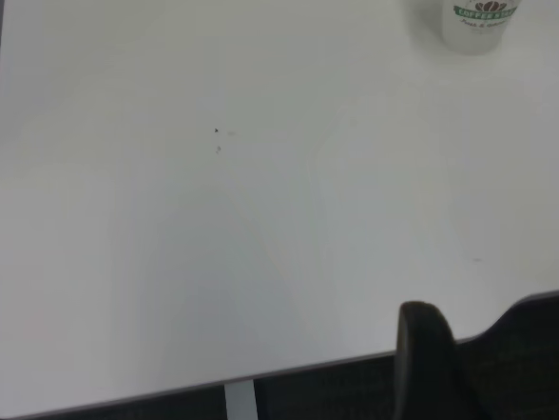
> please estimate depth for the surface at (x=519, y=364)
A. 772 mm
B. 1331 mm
B.
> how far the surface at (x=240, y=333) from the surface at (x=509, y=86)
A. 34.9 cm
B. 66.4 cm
A.
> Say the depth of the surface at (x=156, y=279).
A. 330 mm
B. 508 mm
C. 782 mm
B.
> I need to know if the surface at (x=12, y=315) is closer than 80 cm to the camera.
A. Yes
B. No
A.
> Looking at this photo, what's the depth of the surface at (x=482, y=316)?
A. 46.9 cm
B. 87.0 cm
A.
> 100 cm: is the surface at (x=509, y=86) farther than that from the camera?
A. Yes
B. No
B.
